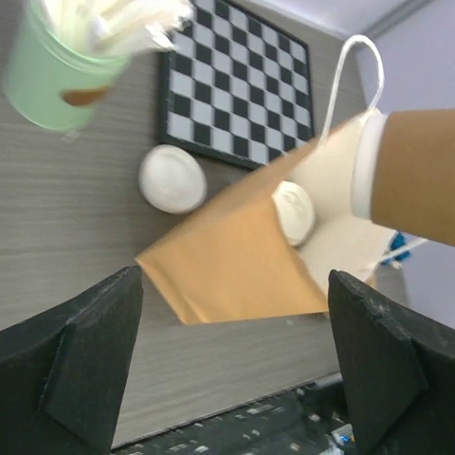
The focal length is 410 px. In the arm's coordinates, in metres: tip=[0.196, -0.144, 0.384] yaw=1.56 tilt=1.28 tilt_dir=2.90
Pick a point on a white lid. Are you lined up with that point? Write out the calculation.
White lid: at (172, 174)
Going straight down, the gripper lands at: (25, 336)
Error right in the image ≈ 0.142 m
Error up in the image ≈ 0.217 m
Image right, in the arm's axes = (cos(yaw), sin(yaw)) = (cos(1.56), sin(1.56)) = (0.011, 1.000)
Image up, in the arm's axes = (-sin(yaw), cos(yaw)) = (-1.000, 0.011)
Move = error right * image right + error up * image up = 0.142 * (0.011, 1.000) + 0.217 * (-1.000, 0.011) = (-0.215, 0.144) m
New position = tip + move = (0.196, -0.144) + (-0.215, 0.144) = (-0.019, 0.000) m
Distance to move = sqrt((-0.215)^2 + 0.144^2) = 0.259 m
Lined up (within 0.02 m)? 0.259 >= 0.02, so no
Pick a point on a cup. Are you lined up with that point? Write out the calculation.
Cup: at (58, 80)
Going straight down, the gripper lands at: (25, 336)
Error right in the image ≈ -0.028 m (measured in the arm's xy plane; from this camera angle, the point appears right of the landing spot)
Error up in the image ≈ 0.243 m
Image right, in the arm's axes = (cos(yaw), sin(yaw)) = (cos(1.56), sin(1.56)) = (0.011, 1.000)
Image up, in the arm's axes = (-sin(yaw), cos(yaw)) = (-1.000, 0.011)
Move = error right * image right + error up * image up = -0.028 * (0.011, 1.000) + 0.243 * (-1.000, 0.011) = (-0.243, -0.025) m
New position = tip + move = (0.196, -0.144) + (-0.243, -0.025) = (-0.047, -0.169) m
Distance to move = sqrt((-0.243)^2 + (-0.025)^2) = 0.244 m
Lined up (within 0.02 m)? 0.244 >= 0.02, so no
